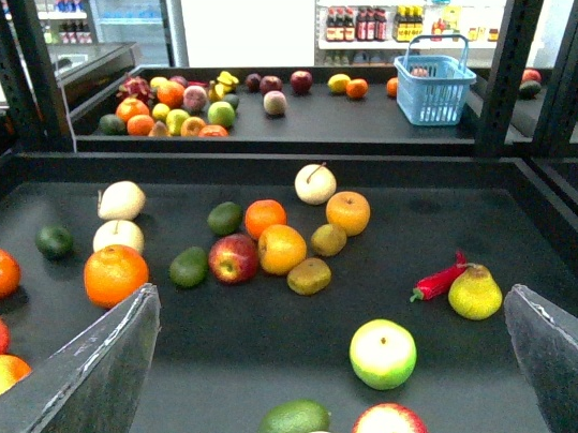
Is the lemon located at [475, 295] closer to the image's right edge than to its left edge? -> yes
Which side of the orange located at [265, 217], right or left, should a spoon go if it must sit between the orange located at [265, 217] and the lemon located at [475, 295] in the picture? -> right
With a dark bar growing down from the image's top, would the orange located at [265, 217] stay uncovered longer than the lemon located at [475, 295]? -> no
